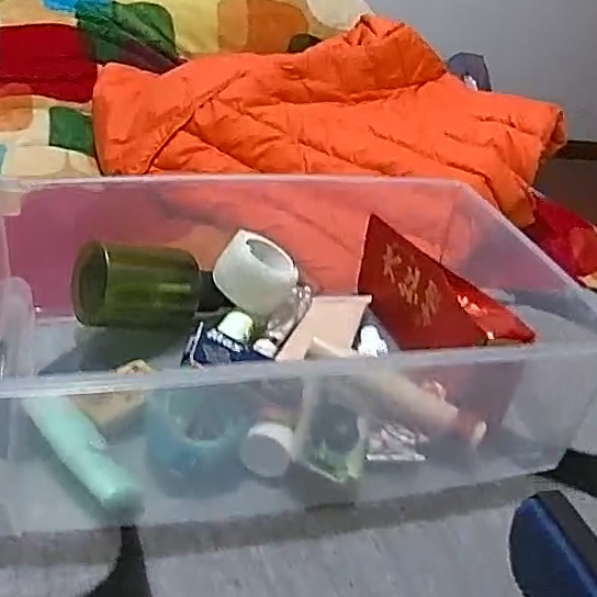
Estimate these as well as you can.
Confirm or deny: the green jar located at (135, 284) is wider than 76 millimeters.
no
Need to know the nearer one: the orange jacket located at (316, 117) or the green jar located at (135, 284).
the green jar
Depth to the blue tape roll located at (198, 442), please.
approx. 22.0 centimeters
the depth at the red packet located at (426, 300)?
approx. 32.4 centimeters
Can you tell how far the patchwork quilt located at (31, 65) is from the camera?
approx. 78.2 centimeters
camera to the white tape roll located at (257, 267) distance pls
approx. 32.6 centimeters
